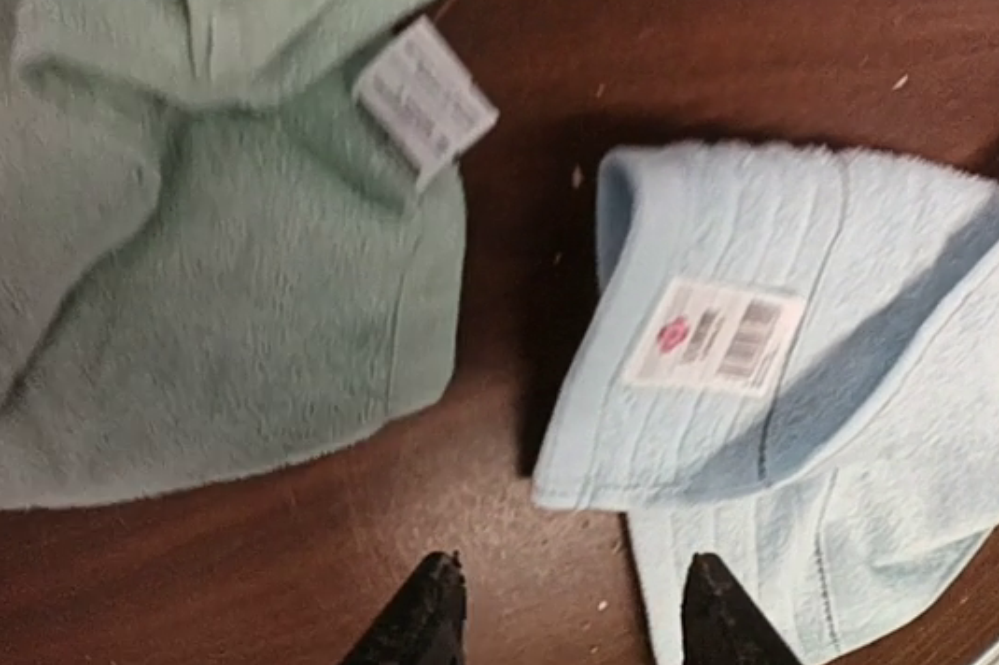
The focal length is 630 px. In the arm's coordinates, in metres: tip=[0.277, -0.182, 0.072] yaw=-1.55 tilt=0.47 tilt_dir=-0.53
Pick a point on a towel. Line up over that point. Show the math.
Towel: pixel (936, 324)
Where the gripper would land: (503, 453)
Offset right in the picture: about 0.133 m
Offset up in the picture: about 0.031 m
Picture right, in the arm's axes = (cos(yaw), sin(yaw)) = (cos(-1.55), sin(-1.55)) = (0.021, -1.000)
Picture up, in the arm's axes = (-sin(yaw), cos(yaw)) = (1.000, 0.021)
Move = offset right * picture right + offset up * picture up = 0.133 * (0.021, -1.000) + 0.031 * (1.000, 0.021) = (0.034, -0.132) m
Target = tip + move = (0.277, -0.182) + (0.034, -0.132) = (0.311, -0.314) m
Length of the move = sqrt(0.034^2 + (-0.132)^2) = 0.136 m
Already lined up (within 0.02 m)? 0.136 >= 0.02, so no
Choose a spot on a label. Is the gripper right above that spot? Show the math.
Label: pixel (712, 335)
Where the gripper would land: (503, 453)
Offset right in the picture: about 0.051 m
Offset up in the picture: about 0.033 m
Picture right, in the arm's axes = (cos(yaw), sin(yaw)) = (cos(-1.55), sin(-1.55)) = (0.021, -1.000)
Picture up, in the arm's axes = (-sin(yaw), cos(yaw)) = (1.000, 0.021)
Move = offset right * picture right + offset up * picture up = 0.051 * (0.021, -1.000) + 0.033 * (1.000, 0.021) = (0.034, -0.050) m
Target = tip + move = (0.277, -0.182) + (0.034, -0.050) = (0.311, -0.232) m
Length of the move = sqrt(0.034^2 + (-0.050)^2) = 0.060 m
Lined up (within 0.02 m)? 0.060 >= 0.02, so no
